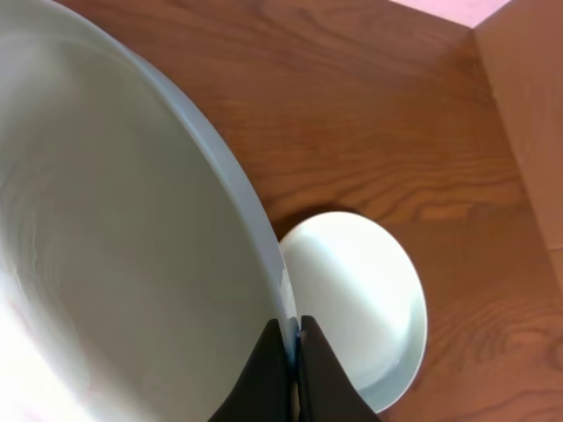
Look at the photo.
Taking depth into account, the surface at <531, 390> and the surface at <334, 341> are 12.5 in apart.
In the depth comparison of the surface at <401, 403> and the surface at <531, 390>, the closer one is the surface at <401, 403>.
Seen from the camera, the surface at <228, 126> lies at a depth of 15.0 in.
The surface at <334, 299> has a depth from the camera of 14.9 in.
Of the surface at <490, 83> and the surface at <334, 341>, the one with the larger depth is the surface at <490, 83>.
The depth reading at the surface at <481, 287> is 19.7 in.
